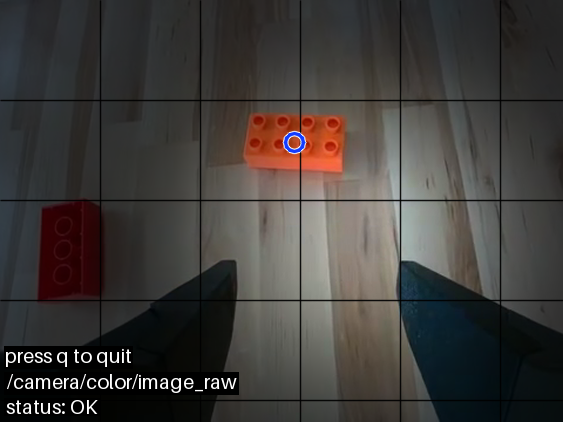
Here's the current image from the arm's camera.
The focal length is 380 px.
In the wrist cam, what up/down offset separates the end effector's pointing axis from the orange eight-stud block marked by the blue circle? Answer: Up by 0.6 in.
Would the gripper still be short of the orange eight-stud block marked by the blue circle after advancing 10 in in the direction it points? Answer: Nope.
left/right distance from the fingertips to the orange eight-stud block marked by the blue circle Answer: Left by 0.3 in.
